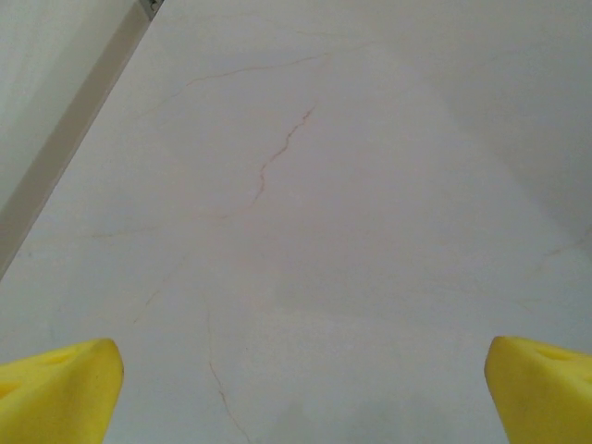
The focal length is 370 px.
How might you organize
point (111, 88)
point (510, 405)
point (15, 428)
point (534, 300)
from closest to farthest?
point (15, 428), point (510, 405), point (534, 300), point (111, 88)

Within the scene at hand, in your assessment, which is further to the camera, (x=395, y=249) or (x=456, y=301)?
(x=395, y=249)

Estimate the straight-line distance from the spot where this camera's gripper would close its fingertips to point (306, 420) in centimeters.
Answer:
11.6

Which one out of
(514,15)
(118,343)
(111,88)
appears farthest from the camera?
(111,88)

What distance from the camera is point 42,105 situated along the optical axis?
13.80 inches

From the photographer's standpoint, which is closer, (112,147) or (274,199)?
(274,199)

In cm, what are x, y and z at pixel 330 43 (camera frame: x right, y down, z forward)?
(3.1, -16.3, 33.1)

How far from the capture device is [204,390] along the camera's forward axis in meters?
0.20

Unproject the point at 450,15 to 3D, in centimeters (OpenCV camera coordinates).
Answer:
(13.7, -18.3, 32.0)

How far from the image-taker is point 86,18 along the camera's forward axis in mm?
391

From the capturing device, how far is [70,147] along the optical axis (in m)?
0.35

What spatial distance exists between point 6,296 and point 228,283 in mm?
168

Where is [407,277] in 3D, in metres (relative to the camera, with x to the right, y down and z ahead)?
(0.065, 0.033, 0.214)

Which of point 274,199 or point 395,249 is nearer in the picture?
point 395,249

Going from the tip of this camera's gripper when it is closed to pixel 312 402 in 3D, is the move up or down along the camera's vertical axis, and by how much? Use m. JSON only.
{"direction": "down", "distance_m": 0.061}

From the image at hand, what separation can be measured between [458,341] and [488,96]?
184 millimetres

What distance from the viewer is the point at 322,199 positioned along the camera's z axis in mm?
252

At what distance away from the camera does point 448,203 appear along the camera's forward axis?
23.3 cm

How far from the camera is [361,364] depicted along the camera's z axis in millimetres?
196

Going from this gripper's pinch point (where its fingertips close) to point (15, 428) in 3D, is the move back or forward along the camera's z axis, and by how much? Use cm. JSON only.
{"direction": "back", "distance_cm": 3.1}

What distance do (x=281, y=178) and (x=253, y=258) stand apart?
0.213 feet

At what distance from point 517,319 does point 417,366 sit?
0.06 metres

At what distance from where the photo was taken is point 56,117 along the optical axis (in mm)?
367

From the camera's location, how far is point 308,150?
0.28 meters

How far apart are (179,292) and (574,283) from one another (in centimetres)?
23.2

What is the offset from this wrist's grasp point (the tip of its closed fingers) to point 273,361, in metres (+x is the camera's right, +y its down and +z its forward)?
(-0.015, 0.044, 0.112)

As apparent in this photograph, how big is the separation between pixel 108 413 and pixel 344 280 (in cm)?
15.2
